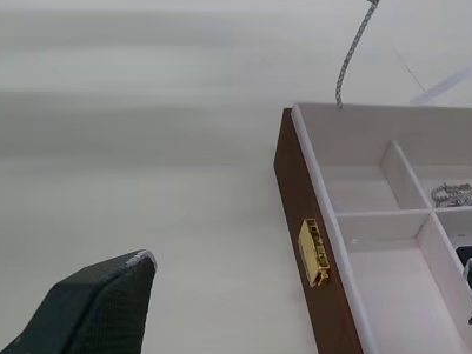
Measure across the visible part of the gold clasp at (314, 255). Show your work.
Actual span ≈ 3.5 cm
Endpoints: (305, 220), (321, 283)
Span in pixels = √((321 − 305)² + (283 − 220)²) = 65 px
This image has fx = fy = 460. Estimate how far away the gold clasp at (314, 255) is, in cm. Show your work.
Distance = focal length × actual span / span in pixels = 460 × 3.5 / 65 = 24.8 cm
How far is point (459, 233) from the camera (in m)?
0.302
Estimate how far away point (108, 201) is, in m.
0.293
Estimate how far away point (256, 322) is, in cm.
25.3
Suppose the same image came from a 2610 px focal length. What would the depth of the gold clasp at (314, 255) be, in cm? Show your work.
Distance = focal length × actual span / span in pixels = 2610 × 3.5 / 65 = 140.5 cm
